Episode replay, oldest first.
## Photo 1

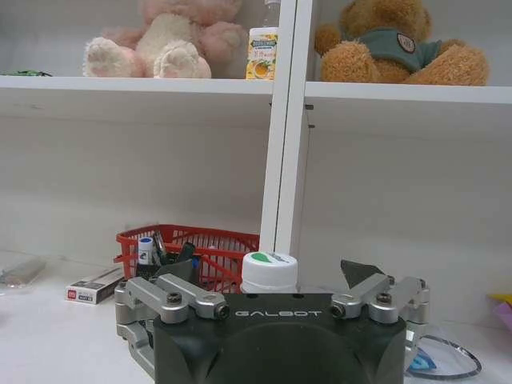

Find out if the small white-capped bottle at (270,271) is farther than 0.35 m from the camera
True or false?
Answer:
False
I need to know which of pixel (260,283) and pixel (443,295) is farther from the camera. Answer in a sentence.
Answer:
Pixel (443,295) is the farther one.
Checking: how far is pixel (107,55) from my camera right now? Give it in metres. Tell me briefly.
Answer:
0.443 m or so.
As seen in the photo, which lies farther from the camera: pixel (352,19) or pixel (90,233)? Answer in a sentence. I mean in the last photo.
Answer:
Pixel (90,233) is the farther one.
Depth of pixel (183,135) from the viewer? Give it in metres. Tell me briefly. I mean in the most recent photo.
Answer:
Approximately 0.657 m.
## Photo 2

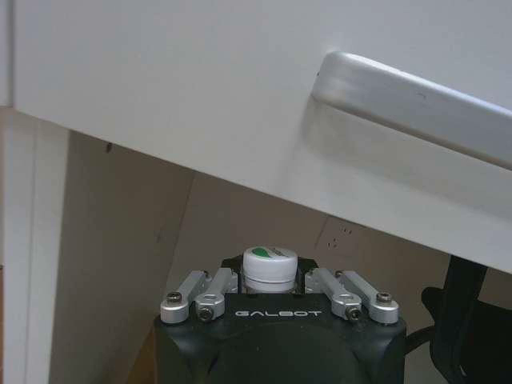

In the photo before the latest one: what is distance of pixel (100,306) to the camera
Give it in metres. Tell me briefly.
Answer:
Roughly 0.499 m from the viewpoint.
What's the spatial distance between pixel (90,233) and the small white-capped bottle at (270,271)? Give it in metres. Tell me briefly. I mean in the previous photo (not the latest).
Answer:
roughly 0.656 m
